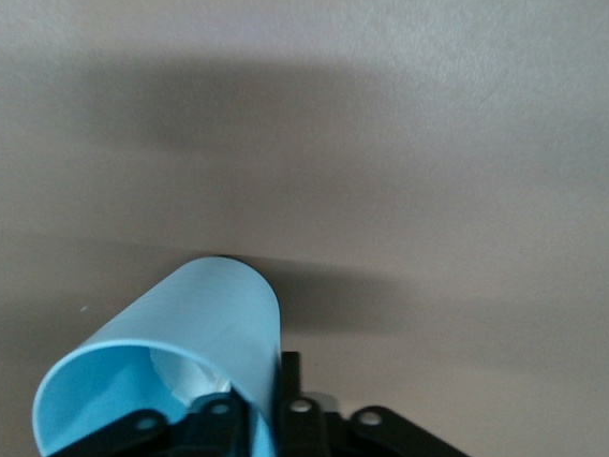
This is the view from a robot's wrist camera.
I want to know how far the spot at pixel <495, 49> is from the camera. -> 15.8 cm.
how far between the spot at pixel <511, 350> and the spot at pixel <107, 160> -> 21.1 cm.
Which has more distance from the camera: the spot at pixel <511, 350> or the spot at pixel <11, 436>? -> The spot at pixel <11, 436>.
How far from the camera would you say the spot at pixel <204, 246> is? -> 19.5 cm.
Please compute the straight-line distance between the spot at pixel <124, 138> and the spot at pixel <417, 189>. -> 13.0 cm.
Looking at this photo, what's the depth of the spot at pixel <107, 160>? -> 18.4 cm.
